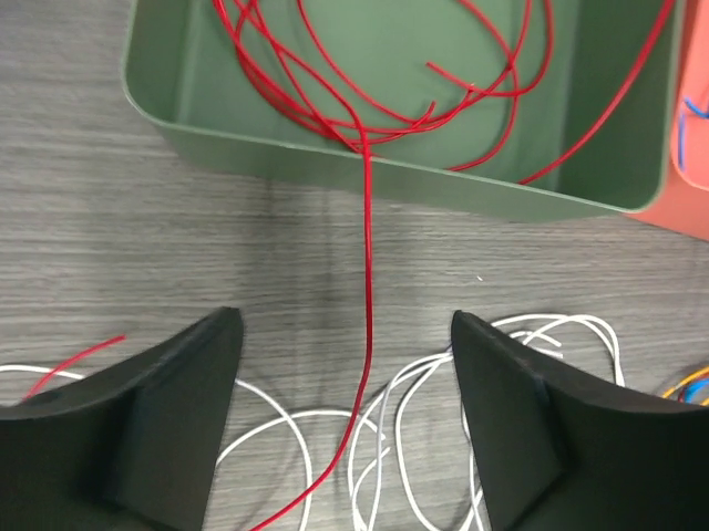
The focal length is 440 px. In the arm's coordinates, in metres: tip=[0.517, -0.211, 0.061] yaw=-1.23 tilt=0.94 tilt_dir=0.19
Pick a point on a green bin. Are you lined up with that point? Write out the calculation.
Green bin: at (332, 166)
Spot straight below the gripper: (326, 314)
Error right in the picture: about -0.006 m
Error up in the picture: about 0.053 m
Picture right, in the arm's axes = (cos(yaw), sin(yaw)) = (cos(-1.23), sin(-1.23)) = (0.334, -0.942)
Picture up, in the arm's axes = (-sin(yaw), cos(yaw)) = (0.942, 0.334)
Move = error right * picture right + error up * picture up = -0.006 * (0.334, -0.942) + 0.053 * (0.942, 0.334) = (0.048, 0.023) m
Goal = tip + move = (0.517, -0.211) + (0.048, 0.023) = (0.565, -0.188) m
Length of the move = sqrt(0.048^2 + 0.023^2) = 0.053 m
Lined up (within 0.02 m)? 0.053 >= 0.02, so no
